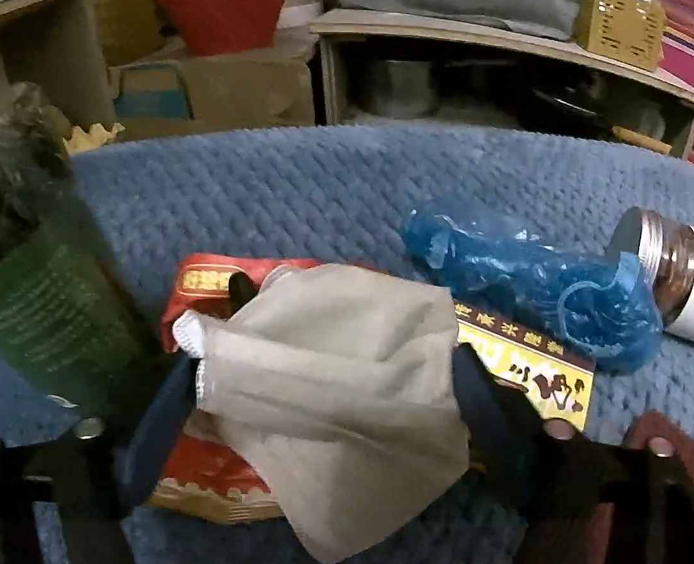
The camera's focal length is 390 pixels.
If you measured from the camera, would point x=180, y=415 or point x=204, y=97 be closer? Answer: point x=180, y=415
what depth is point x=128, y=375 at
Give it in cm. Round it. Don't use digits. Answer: eight centimetres
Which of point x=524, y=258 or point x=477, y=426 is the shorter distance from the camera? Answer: point x=477, y=426
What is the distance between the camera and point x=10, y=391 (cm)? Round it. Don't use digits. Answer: fourteen centimetres
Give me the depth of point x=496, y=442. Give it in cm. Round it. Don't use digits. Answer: eight centimetres
